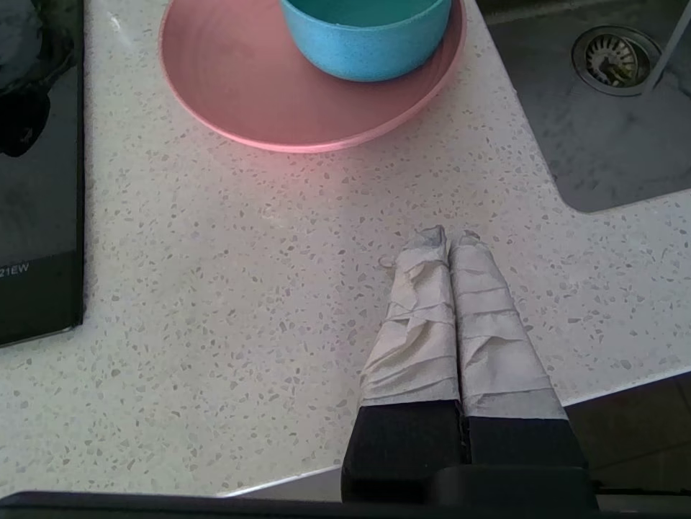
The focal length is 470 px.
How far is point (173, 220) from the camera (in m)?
0.290
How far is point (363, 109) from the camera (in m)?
0.308
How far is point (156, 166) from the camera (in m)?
0.304
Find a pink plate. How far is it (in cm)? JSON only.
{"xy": [247, 85], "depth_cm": 31.3}
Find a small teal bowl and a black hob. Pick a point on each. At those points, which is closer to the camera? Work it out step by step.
Small teal bowl: at (366, 40), depth ≈ 26.6 cm
Black hob: at (8, 40), depth ≈ 33.6 cm
Depths: 26.6 < 33.6
Closer: small teal bowl
